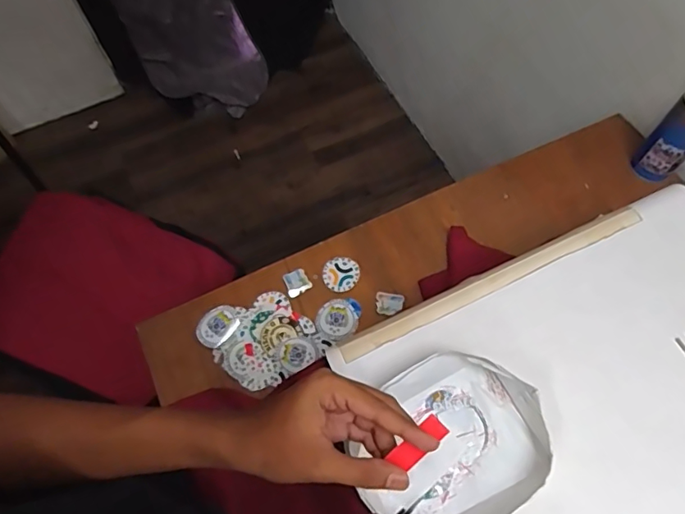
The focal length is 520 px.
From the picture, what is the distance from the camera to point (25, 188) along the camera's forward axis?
1.622 meters

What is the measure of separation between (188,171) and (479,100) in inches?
41.28

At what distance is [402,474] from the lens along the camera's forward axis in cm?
37.2

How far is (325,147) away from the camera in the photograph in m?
1.891

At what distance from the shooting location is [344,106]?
199.7 centimetres

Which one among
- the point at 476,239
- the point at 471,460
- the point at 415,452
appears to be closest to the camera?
the point at 415,452

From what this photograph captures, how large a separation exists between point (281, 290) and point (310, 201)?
1053mm

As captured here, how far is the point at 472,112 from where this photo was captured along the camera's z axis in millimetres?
1804

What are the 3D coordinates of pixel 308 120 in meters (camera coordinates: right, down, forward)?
(-0.130, -0.522, 1.971)

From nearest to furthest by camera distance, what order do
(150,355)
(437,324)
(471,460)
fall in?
(471,460) → (437,324) → (150,355)

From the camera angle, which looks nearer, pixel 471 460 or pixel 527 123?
pixel 471 460

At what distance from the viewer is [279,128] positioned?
1.945 m

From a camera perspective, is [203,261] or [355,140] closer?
[203,261]

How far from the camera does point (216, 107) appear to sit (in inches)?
75.77

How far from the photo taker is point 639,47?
152.6 centimetres

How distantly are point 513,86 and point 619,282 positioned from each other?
1284 mm

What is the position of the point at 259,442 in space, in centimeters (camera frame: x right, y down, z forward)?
(-6.1, 13.6, 37.7)

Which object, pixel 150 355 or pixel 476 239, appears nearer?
pixel 150 355

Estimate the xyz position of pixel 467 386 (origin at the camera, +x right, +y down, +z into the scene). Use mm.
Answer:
(135, 140, 563)

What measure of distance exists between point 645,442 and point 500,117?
4.660 feet

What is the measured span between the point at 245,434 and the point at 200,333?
40.3cm

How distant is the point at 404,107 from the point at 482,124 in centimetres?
30.0

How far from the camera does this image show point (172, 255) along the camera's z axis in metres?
1.059
